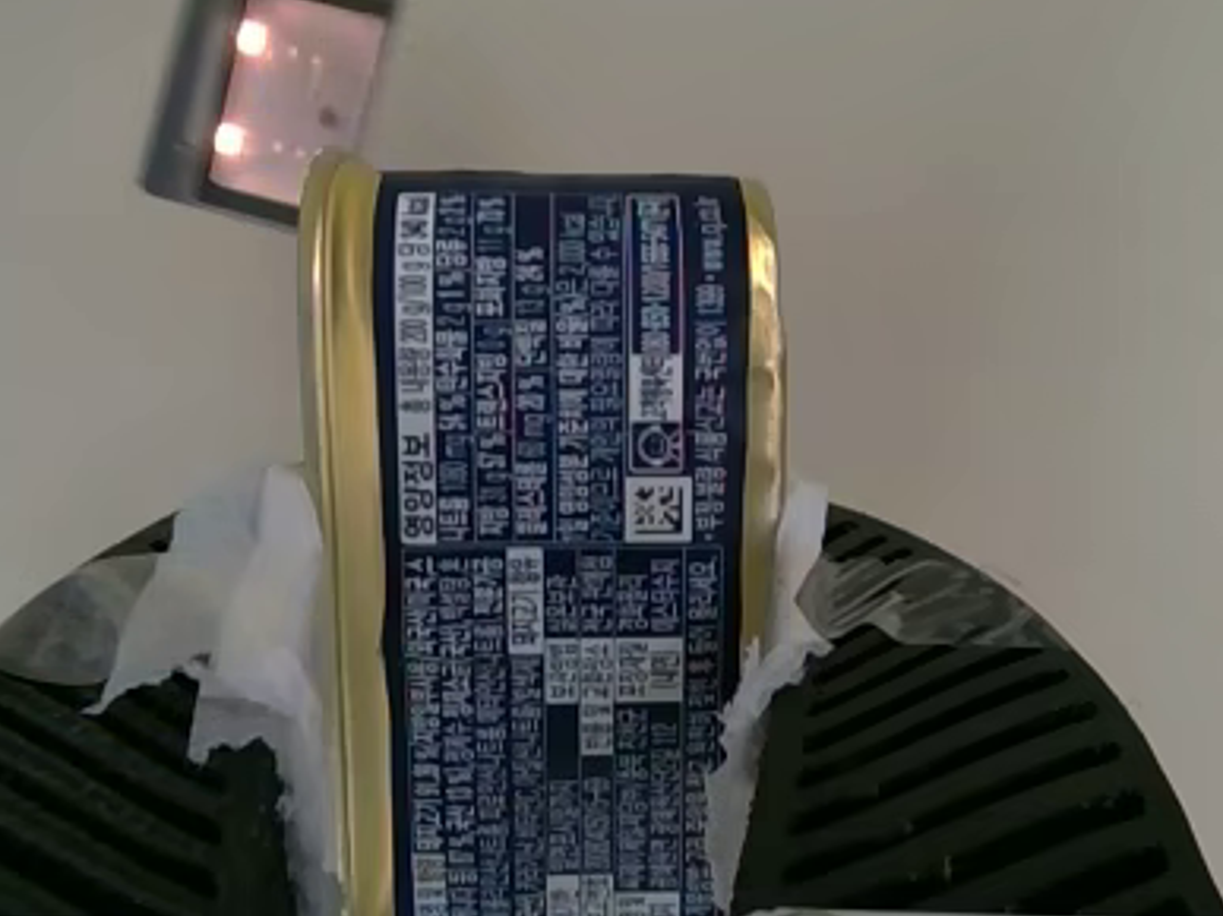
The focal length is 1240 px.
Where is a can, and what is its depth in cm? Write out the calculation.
Pixel: (545, 358)
Endpoints: (329, 570), (769, 560)
Apparent size = sqrt((769 - 329)**2 + (570 - 560)**2) = 440 px
Actual size ~ 4.2 cm
Depth = focal length * actual size / apparent size = 1240 * 4.2 / 440 = 11.8 cm
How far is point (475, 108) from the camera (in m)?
0.300
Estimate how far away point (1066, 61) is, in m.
0.286
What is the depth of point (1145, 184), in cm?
28.5
